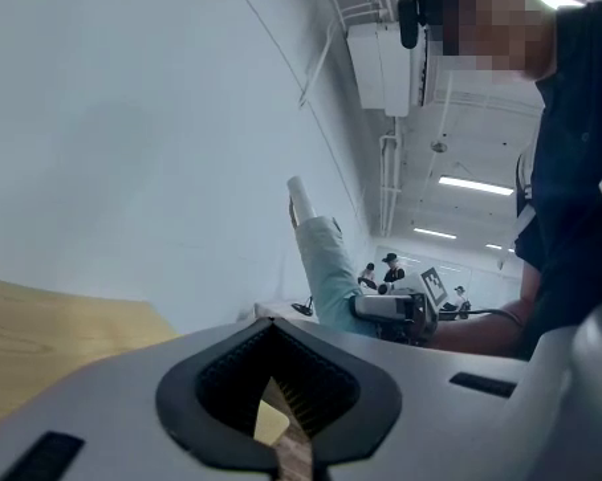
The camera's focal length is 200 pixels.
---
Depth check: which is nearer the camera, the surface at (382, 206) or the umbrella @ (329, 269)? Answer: umbrella @ (329, 269)
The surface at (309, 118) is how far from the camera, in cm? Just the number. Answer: 131.8
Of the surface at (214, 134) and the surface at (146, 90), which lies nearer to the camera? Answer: surface at (146, 90)
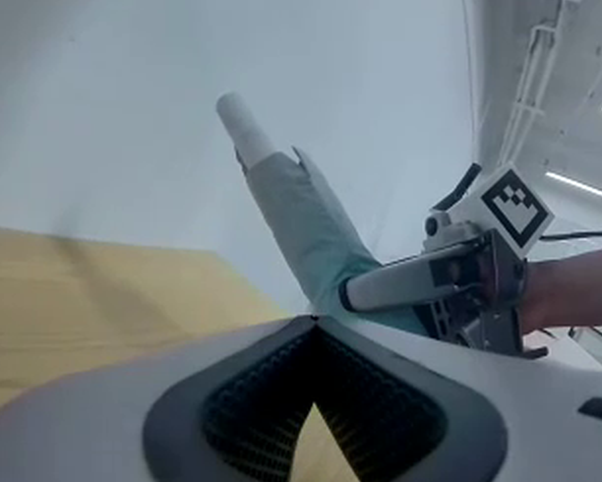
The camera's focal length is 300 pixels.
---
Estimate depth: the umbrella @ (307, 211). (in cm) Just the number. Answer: 21.9
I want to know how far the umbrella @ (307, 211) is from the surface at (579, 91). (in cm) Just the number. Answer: 512.4
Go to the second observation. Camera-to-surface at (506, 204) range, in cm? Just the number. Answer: 20.9
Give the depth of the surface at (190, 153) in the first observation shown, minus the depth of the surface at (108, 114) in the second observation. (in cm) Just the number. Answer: 28.0
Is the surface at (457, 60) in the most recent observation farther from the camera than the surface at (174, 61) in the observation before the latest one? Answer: Yes
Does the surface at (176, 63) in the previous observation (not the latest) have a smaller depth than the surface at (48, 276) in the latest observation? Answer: No
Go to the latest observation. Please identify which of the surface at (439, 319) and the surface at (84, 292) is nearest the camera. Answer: surface at (439, 319)
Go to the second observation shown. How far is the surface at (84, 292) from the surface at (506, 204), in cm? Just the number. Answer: 42.6
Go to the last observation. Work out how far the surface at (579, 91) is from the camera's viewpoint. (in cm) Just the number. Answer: 286.2
